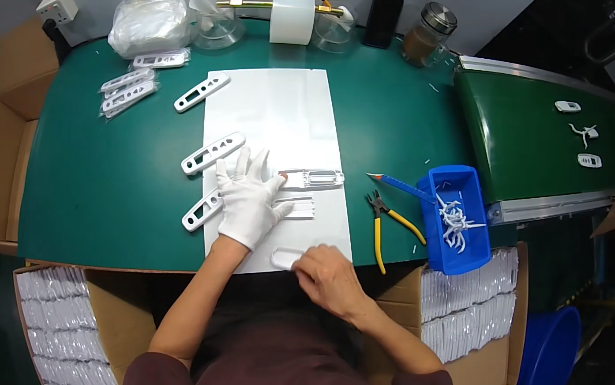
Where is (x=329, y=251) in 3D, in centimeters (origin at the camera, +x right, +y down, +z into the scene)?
(3.4, 9.0, 40.6)

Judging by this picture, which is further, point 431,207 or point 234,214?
point 431,207

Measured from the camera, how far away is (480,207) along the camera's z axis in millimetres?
479

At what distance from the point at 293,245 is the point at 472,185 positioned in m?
0.397

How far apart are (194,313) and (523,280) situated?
83.4 cm

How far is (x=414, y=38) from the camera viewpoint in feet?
1.789

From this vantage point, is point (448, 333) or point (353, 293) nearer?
point (353, 293)

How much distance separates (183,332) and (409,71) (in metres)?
0.725

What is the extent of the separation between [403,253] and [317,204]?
19.2 centimetres

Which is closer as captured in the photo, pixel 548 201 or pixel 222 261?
pixel 222 261

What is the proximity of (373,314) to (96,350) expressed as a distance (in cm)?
57.2

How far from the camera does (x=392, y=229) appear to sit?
487 millimetres

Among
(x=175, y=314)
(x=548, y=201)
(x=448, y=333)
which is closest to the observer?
(x=175, y=314)

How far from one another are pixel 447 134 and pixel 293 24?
0.416m

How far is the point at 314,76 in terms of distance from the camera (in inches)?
21.00

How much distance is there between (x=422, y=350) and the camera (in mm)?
350

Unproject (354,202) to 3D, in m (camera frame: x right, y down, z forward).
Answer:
(0.085, 0.019, 0.488)

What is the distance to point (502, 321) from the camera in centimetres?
54.8

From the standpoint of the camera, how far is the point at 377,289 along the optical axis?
1.896ft

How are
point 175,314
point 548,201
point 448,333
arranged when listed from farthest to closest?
point 448,333
point 548,201
point 175,314

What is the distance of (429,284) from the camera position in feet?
1.720

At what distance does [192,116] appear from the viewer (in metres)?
0.468

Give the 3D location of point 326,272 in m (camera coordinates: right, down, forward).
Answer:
(0.026, 0.109, 0.359)
